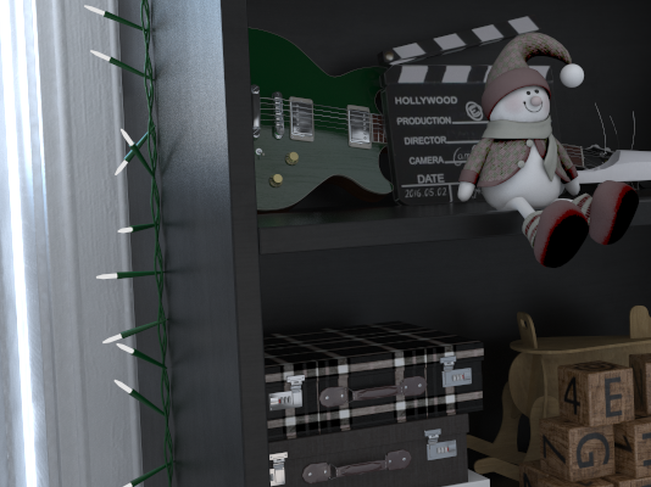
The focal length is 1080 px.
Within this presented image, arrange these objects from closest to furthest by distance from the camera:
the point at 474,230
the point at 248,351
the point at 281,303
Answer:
the point at 248,351
the point at 474,230
the point at 281,303

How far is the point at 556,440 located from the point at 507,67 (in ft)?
1.17

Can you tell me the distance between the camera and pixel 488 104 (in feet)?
2.81

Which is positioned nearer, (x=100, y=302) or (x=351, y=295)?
(x=100, y=302)

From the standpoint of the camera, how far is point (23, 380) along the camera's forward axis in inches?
48.0

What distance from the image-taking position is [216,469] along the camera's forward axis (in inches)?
32.8

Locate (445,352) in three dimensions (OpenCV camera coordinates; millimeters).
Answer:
(105, 95, 945)

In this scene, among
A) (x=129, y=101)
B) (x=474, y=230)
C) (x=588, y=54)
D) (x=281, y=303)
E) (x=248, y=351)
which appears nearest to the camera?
(x=248, y=351)

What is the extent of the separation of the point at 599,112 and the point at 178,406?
0.63 meters

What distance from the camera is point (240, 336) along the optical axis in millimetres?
761

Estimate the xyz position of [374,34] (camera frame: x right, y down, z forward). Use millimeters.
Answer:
(53, -225, 1156)

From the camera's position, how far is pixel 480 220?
830mm

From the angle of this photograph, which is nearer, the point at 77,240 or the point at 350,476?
the point at 350,476

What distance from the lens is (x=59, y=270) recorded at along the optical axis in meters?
1.07

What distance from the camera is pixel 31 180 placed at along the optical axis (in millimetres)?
1088

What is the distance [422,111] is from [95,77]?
0.33m

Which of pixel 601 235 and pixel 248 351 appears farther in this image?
pixel 601 235

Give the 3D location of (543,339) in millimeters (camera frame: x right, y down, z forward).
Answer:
(238, 105, 1187)

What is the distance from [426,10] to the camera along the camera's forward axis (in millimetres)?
1177

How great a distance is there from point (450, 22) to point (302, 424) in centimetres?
52

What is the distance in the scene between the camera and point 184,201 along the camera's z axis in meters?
0.87

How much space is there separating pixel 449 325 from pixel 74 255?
416 millimetres

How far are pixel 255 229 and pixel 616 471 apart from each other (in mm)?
463
